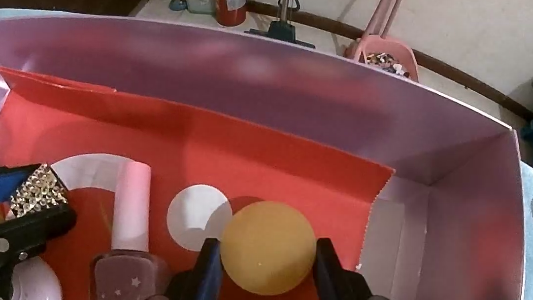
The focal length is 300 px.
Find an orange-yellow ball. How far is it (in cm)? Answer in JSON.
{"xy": [268, 247], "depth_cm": 10.9}
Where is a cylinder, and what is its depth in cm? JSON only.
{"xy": [39, 196], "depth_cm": 11.7}
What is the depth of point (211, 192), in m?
0.14
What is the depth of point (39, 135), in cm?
15.1
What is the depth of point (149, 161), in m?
0.15
